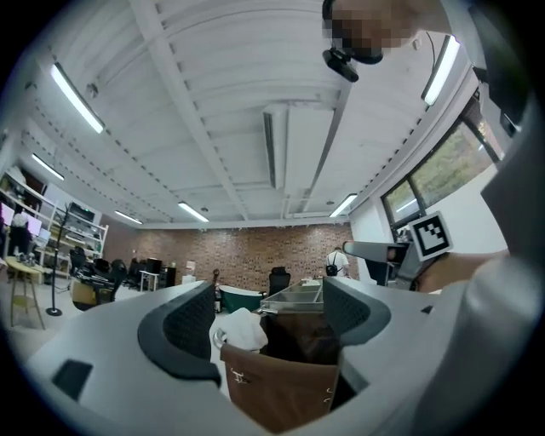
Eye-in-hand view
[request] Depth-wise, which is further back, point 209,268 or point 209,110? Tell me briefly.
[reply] Point 209,268, it's more distant.
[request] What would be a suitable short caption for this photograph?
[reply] Gripper's wide-angle view of a workshop
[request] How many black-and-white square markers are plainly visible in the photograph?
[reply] One
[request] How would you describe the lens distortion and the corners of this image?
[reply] Fisheye distortion with dark, vignetted corners
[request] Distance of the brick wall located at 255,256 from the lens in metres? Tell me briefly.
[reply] That's 3.77 metres.
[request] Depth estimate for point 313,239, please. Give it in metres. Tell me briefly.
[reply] 3.88 metres from the camera.
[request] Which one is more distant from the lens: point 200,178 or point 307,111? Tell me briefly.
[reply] Point 200,178, by depth.
